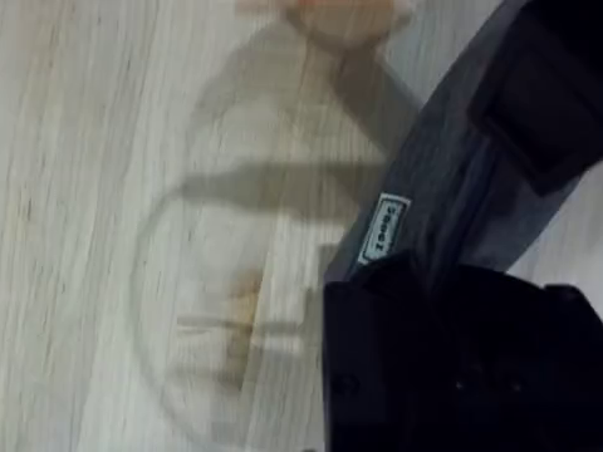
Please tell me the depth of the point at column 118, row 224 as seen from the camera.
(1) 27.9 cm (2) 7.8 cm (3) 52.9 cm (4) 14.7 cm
1
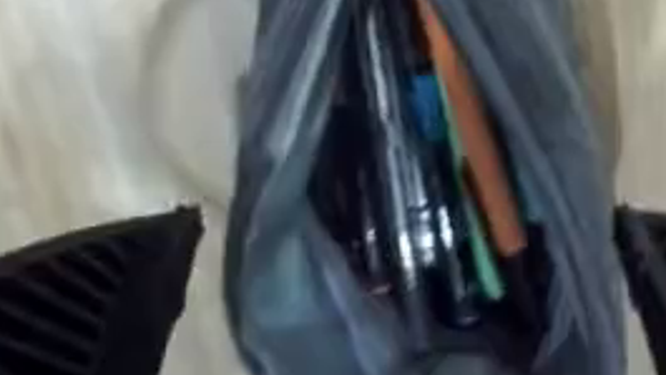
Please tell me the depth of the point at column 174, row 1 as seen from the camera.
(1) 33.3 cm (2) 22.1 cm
1
